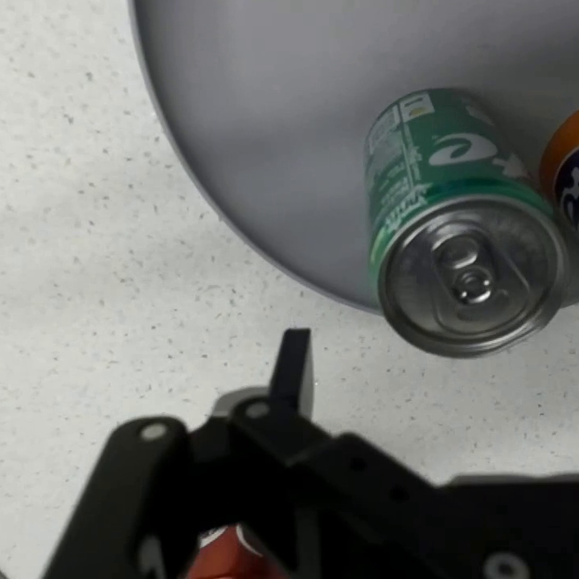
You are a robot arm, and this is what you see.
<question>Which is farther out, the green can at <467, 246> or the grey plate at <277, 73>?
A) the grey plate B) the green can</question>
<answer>A</answer>
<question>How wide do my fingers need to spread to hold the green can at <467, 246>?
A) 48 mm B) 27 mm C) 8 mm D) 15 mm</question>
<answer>A</answer>
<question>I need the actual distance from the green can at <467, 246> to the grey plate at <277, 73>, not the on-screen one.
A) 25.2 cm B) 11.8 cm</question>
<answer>B</answer>
